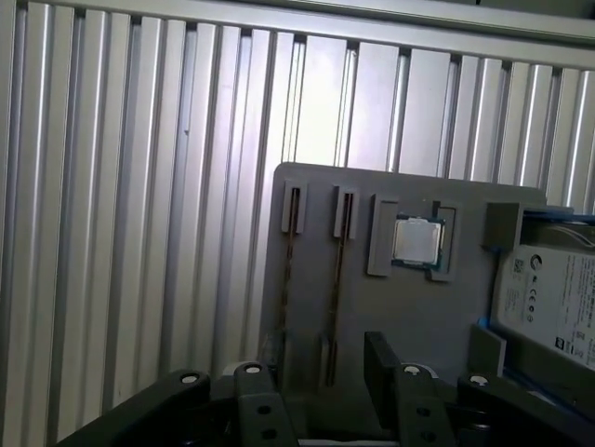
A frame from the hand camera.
gripper opening for the square silver processor chip: 3 cm
nearer item, the square silver processor chip vs the white label: The white label
depth of the flat grey plastic parts tray: 27 cm
